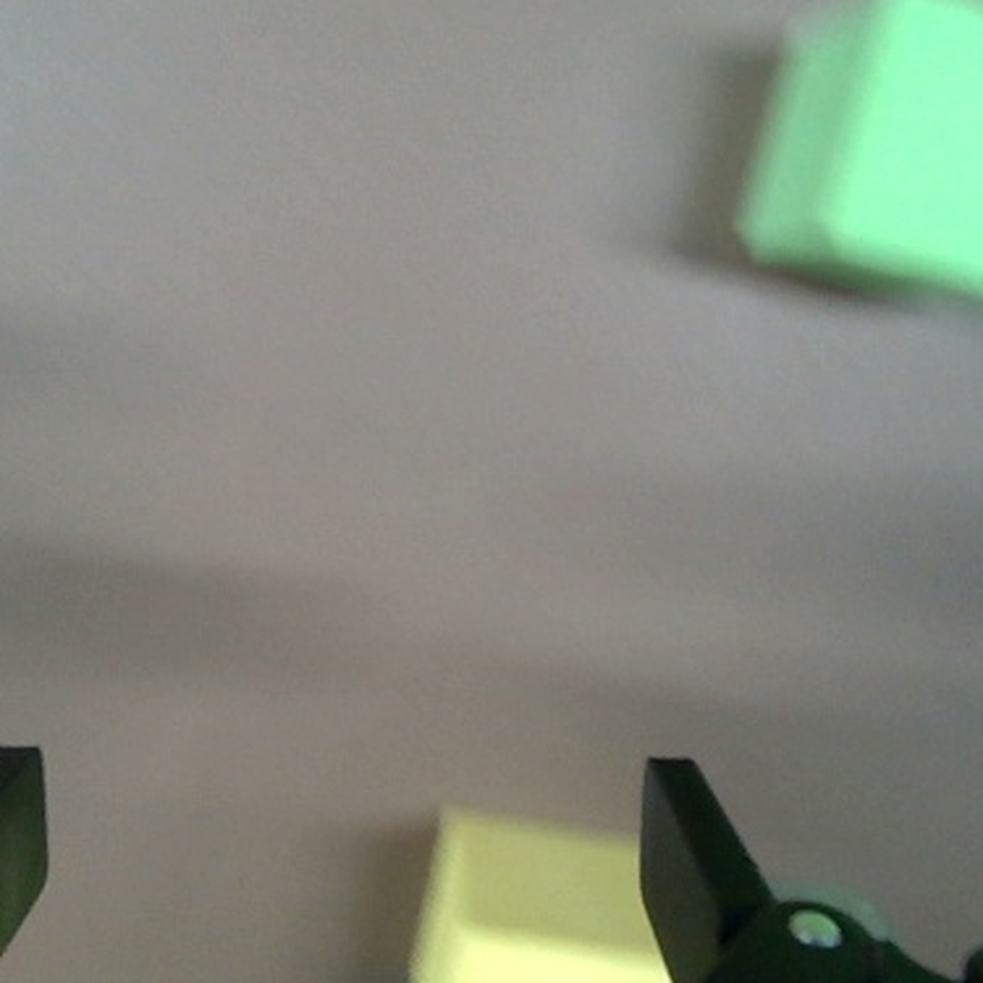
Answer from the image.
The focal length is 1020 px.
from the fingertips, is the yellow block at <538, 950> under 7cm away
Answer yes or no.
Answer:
no
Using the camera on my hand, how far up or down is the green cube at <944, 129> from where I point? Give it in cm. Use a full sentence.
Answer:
In the tool frame, the up-or-down offset from the tool line to the green cube at <944, 129> is 12.2cm up.
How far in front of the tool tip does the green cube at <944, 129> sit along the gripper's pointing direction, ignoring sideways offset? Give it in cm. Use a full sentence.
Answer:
Only counting the approach direction, the green cube at <944, 129> is forward of the fingertip plane by 7.3cm.
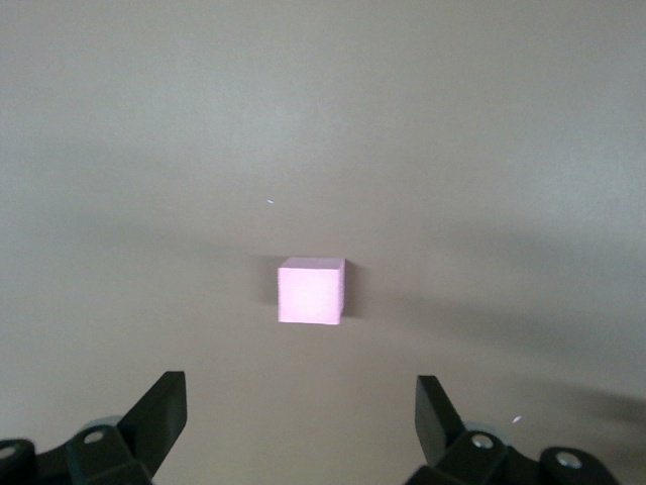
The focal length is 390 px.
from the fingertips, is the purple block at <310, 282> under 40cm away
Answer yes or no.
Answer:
yes
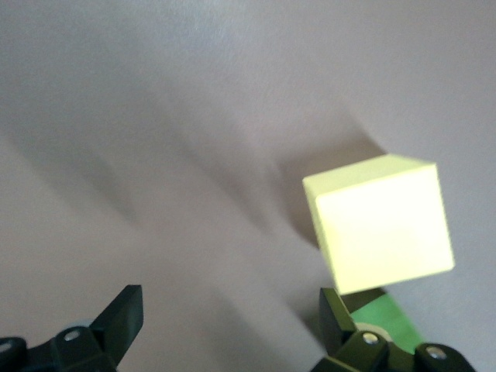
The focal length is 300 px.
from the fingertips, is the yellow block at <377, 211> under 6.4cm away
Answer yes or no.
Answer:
no
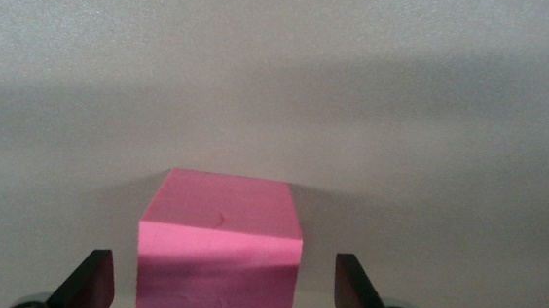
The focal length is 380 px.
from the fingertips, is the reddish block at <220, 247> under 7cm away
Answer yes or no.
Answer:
yes
